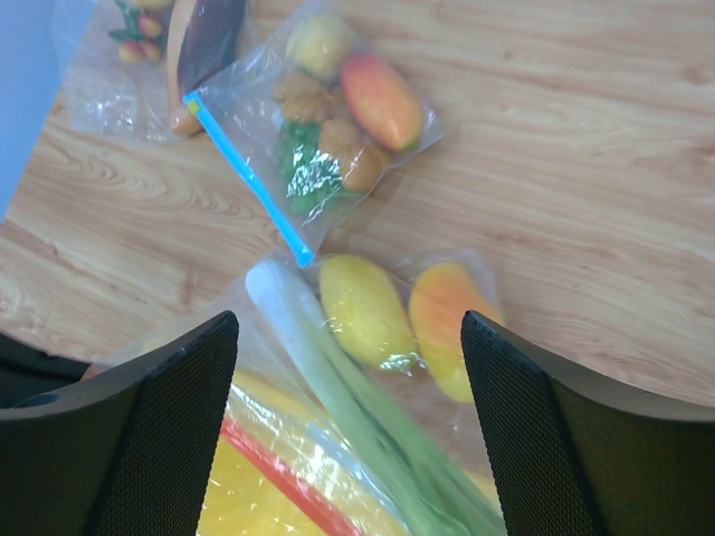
the yellow fruit at (x=363, y=307) width (real) ... 6.0 centimetres
the yellow fruit at (x=363, y=307) len ... 10.4 centimetres
camera depth of the blue zip strip ... 39.9 centimetres
